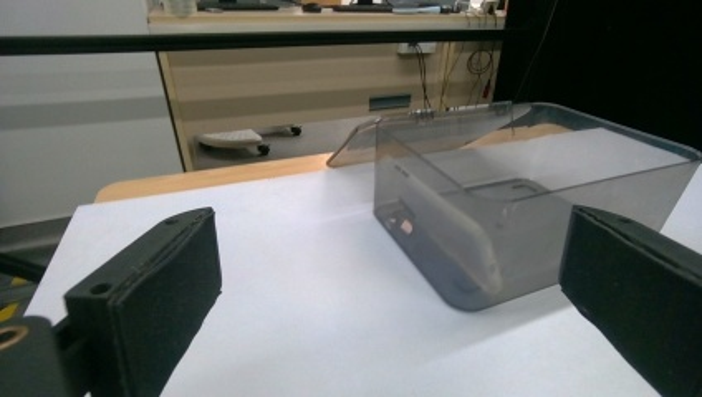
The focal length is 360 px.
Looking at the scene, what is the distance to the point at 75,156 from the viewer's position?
1.219 m

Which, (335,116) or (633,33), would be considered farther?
(335,116)

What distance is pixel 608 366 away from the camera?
0.759 ft

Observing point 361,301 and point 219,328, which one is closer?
point 219,328

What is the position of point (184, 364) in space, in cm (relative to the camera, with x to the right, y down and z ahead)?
(-10.6, 10.5, 22.6)

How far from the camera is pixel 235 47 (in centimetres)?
100.5

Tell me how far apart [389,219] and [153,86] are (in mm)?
1199

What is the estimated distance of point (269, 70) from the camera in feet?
4.489

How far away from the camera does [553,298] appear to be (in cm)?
28.3

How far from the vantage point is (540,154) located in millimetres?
437

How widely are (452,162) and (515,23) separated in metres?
1.235

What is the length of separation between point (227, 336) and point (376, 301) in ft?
0.360

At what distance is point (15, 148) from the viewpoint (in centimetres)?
114.1

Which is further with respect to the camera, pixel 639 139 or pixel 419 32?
pixel 419 32

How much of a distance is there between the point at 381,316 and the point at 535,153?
12.12 inches

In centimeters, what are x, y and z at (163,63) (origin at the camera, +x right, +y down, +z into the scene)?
(-63.9, -45.8, 121.0)

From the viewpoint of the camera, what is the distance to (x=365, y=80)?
1527 mm
